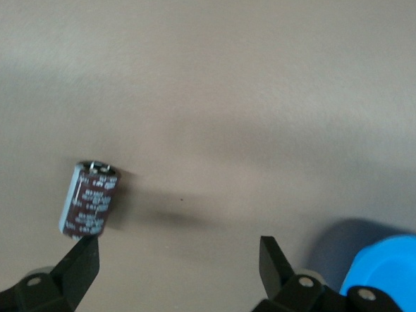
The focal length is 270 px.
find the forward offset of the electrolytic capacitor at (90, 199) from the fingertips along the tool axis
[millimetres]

9

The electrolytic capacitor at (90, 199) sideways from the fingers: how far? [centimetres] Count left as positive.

6

